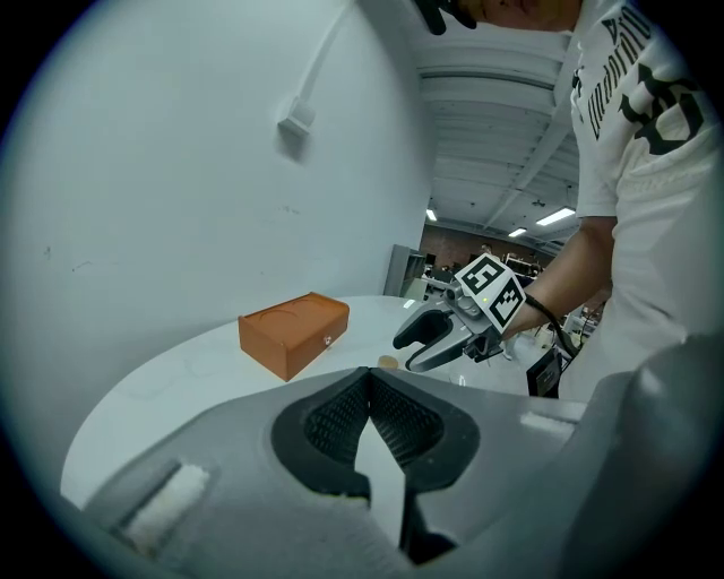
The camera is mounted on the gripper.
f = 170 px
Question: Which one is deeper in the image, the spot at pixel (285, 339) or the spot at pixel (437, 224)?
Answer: The spot at pixel (437, 224).

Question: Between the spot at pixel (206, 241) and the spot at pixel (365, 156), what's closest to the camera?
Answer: The spot at pixel (206, 241), it seems.

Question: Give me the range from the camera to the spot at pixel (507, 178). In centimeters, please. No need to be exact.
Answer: It's roughly 197 centimetres from the lens.

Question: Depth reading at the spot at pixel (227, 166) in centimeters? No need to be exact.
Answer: Roughly 29 centimetres.

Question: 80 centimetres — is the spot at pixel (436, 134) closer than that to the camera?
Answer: No.

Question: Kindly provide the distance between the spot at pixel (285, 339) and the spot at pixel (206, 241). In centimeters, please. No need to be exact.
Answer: It comes to 30 centimetres.

